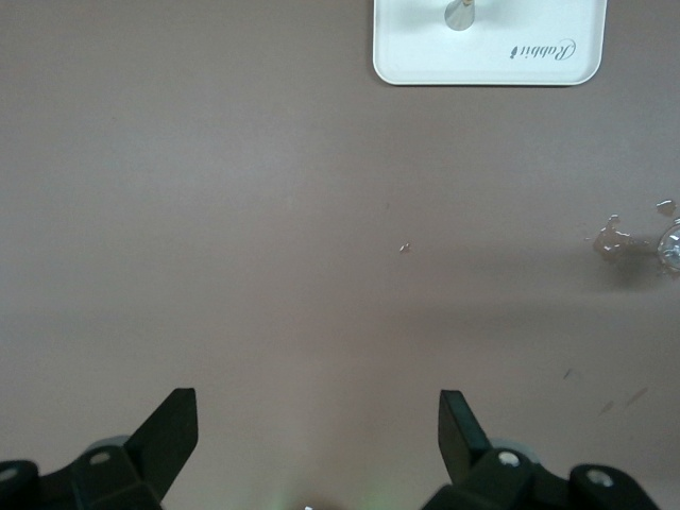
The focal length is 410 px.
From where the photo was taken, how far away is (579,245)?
1.960ft

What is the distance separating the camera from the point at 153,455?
118 millimetres

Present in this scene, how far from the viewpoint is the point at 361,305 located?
24.66 inches

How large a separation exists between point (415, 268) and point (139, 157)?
0.444 meters

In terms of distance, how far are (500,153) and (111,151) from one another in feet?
1.879

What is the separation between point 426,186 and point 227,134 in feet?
0.981

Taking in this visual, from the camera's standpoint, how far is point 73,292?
0.646m

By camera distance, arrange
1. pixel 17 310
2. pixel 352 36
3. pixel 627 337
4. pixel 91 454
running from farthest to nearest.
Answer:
pixel 17 310
pixel 627 337
pixel 352 36
pixel 91 454

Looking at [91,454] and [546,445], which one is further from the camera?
[546,445]

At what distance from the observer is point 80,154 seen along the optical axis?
61.4 cm

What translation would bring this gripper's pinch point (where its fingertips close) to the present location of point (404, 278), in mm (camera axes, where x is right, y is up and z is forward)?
(101, 33, 453)

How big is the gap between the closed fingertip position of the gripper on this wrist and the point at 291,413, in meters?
0.531

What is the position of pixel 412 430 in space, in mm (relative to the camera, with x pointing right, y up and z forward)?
(110, -272, 651)

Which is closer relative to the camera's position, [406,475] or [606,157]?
[606,157]

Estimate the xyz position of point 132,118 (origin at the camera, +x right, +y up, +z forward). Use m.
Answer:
(-0.311, 0.208, 0.603)

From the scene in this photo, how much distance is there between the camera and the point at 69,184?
0.621 m

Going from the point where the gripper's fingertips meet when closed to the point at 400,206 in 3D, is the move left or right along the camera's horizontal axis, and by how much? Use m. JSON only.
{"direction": "right", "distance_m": 0.093}

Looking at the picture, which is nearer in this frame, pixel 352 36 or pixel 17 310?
pixel 352 36

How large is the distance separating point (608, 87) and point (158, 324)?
745mm

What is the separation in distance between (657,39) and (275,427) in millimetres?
787

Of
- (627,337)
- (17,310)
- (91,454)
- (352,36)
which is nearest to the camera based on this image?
(91,454)

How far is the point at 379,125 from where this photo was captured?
1.929 feet

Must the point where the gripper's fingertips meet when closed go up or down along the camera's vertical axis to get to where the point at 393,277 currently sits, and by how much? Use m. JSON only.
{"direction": "up", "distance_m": 0.035}

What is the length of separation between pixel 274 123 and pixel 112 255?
0.324 m

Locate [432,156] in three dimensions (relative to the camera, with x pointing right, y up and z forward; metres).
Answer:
(0.128, 0.147, 0.590)

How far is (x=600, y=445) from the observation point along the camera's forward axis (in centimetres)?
63.9

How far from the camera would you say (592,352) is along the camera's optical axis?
619 millimetres
